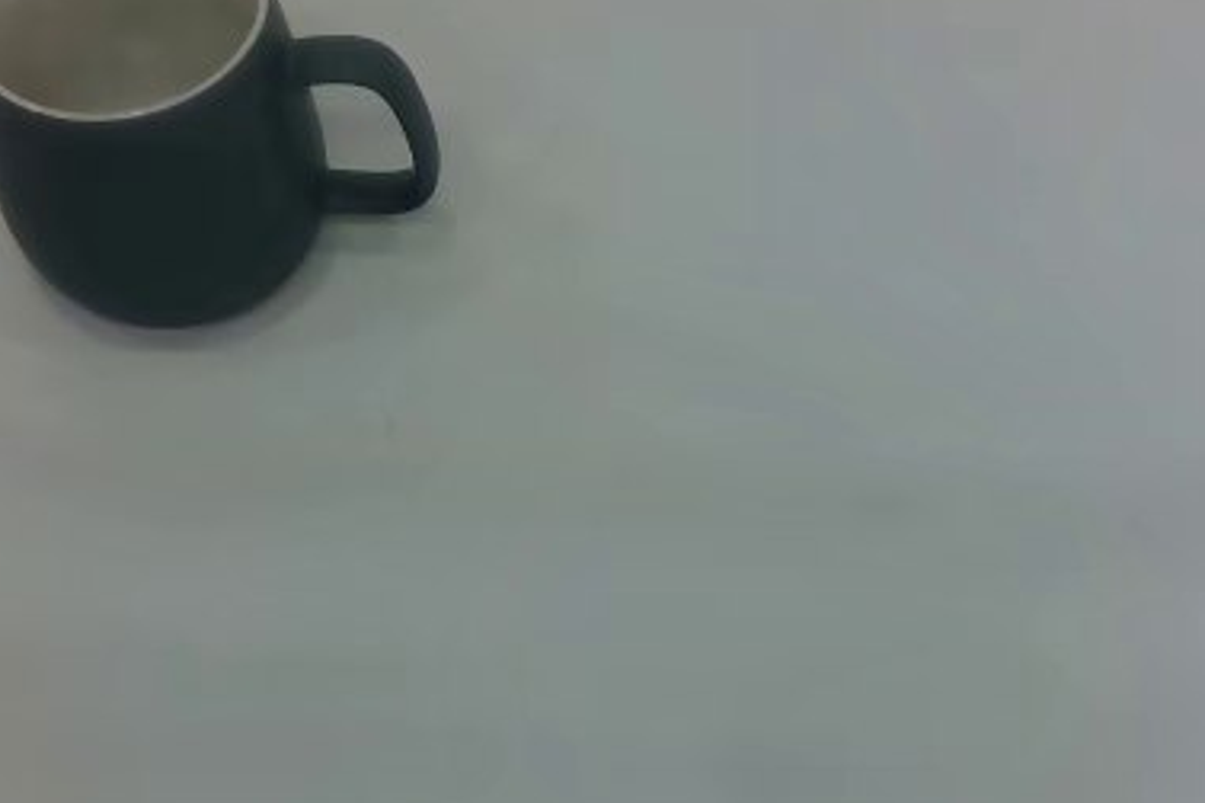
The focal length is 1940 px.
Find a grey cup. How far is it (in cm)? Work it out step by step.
Pixel: (158, 129)
Edge pixels: (0, 208), (289, 32)
Apparent size = √((289 - 0)² + (208 - 32)²) = 338 px
Physical size ≈ 9.4 cm
Depth = focal length × physical size / apparent size = 1940 × 9.4 / 338 = 54.0 cm
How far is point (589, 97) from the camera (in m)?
0.61
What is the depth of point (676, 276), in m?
0.57
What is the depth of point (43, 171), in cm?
51.2
